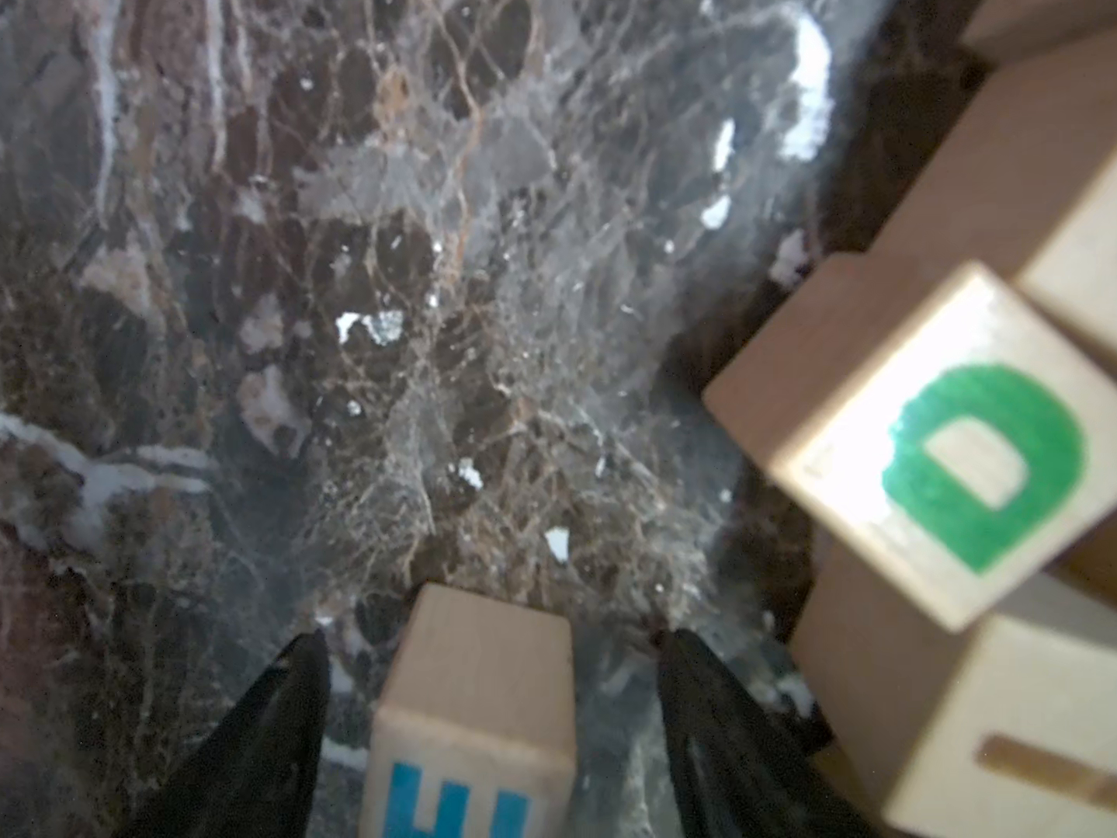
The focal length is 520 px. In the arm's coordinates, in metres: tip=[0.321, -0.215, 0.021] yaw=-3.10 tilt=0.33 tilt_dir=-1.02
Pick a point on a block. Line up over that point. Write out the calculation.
Block: at (473, 704)
Spot straight below the gripper: (487, 654)
Offset right in the image ≈ 0.001 m
Offset up in the image ≈ 0.005 m (measured parallel to the ground, though from here the point appears below the landing spot)
Image right, in the arm's axes = (cos(yaw), sin(yaw)) = (cos(-3.10), sin(-3.10)) = (-0.999, -0.042)
Image up, in the arm's axes = (-sin(yaw), cos(yaw)) = (0.042, -0.999)
Move = offset right × image right + offset up × image up = 0.001 × (-0.999, -0.042) + 0.005 × (0.042, -0.999) = (-0.001, -0.005) m
New position = tip + move = (0.321, -0.215) + (-0.001, -0.005) = (0.320, -0.220) m
Distance to move = √((-0.001)² + (-0.005)²) = 0.005 m
Lined up to begin with (within 0.02 m)? 0.005 < 0.02, so yes
